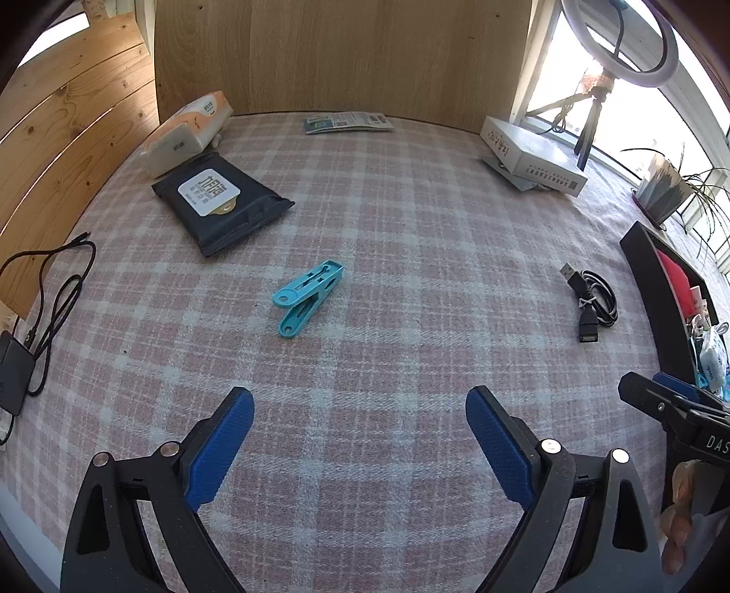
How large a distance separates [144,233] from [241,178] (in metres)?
0.106

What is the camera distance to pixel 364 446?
0.133 m

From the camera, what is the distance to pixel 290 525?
10.7cm

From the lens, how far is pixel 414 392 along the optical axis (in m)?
0.148

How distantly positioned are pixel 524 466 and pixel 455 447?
0.259 ft

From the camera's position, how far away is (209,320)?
161 mm

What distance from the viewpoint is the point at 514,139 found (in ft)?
0.784

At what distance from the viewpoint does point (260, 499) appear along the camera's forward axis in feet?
0.370

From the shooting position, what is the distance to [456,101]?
264mm

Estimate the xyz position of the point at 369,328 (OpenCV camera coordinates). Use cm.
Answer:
(0.5, 1.4, 16.6)

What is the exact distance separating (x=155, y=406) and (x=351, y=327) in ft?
0.441

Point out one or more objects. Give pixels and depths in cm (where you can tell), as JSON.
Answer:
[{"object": "leaflet", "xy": [347, 122], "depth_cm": 28.0}, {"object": "teal clothes peg", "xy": [307, 297], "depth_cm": 15.4}, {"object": "tissue pack", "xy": [187, 132], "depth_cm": 20.0}, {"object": "white box", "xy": [532, 158], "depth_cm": 22.5}, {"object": "potted plant", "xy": [666, 192]}, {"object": "ring light tripod", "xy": [593, 123]}]

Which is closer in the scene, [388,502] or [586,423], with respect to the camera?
[388,502]

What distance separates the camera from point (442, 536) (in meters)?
0.107

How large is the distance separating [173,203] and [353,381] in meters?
0.215

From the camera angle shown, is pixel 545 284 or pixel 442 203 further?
pixel 442 203

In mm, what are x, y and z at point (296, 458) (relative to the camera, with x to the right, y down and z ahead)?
(-33, 79, 127)
